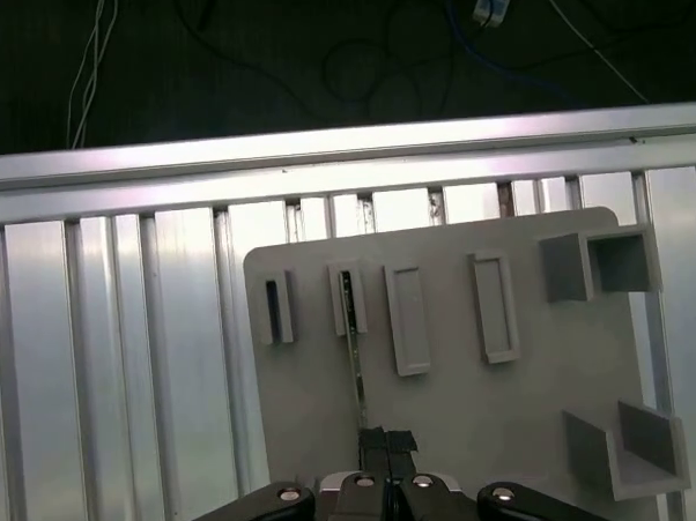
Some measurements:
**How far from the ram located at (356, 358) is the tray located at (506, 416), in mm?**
87mm

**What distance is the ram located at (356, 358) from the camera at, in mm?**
240mm

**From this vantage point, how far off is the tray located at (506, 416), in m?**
0.243m

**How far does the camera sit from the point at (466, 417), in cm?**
24.2cm

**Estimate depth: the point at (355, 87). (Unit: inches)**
43.7in

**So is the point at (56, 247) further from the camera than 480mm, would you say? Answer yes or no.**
no

